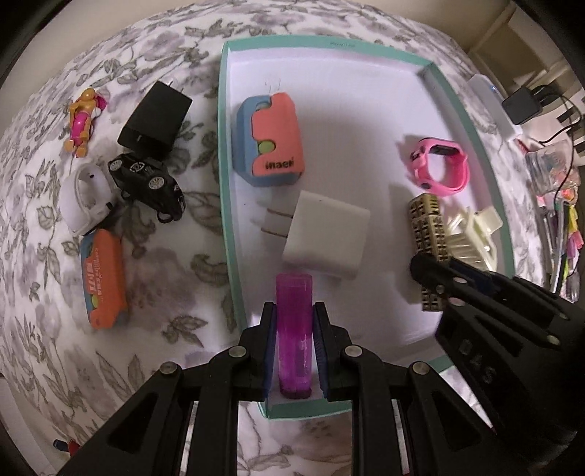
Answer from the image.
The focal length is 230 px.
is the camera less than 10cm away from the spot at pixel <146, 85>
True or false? false
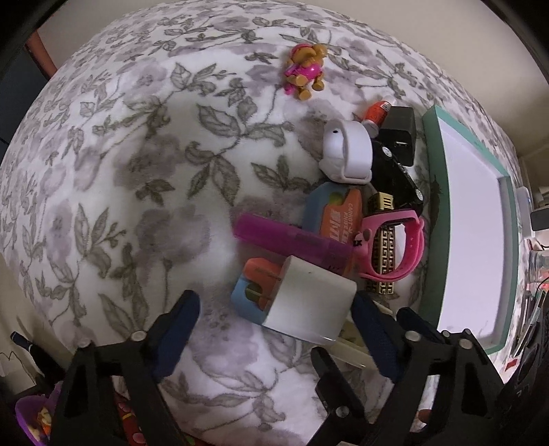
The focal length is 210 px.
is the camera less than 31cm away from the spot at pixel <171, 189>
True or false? true
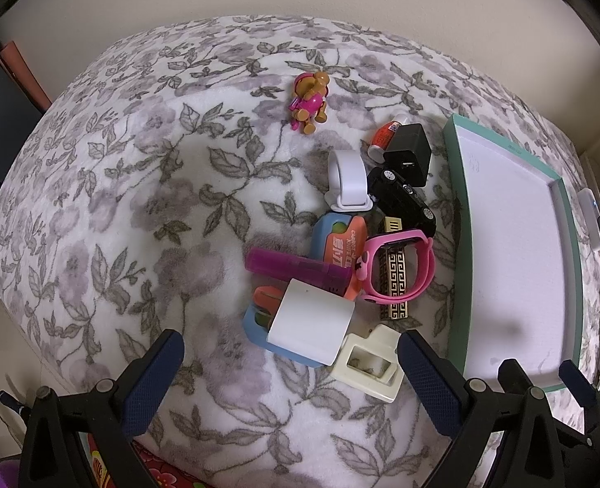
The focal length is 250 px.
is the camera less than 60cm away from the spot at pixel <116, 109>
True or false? true
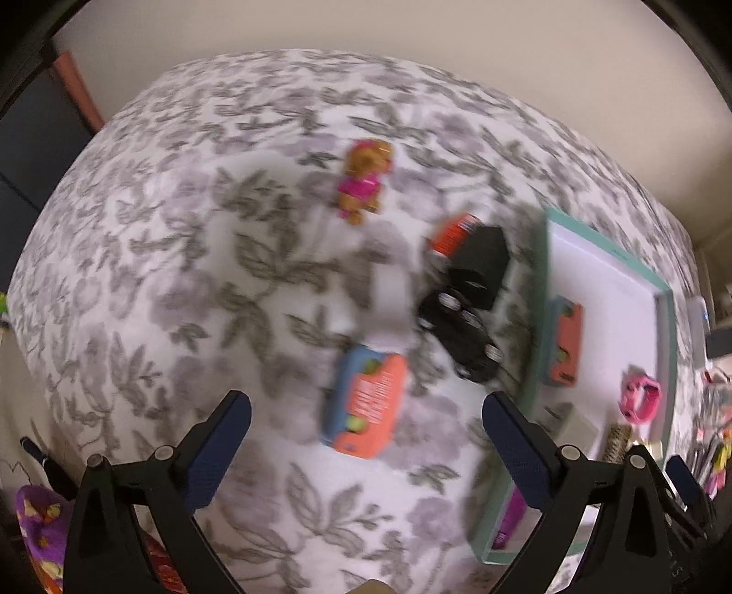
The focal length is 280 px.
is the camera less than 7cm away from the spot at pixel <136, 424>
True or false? false
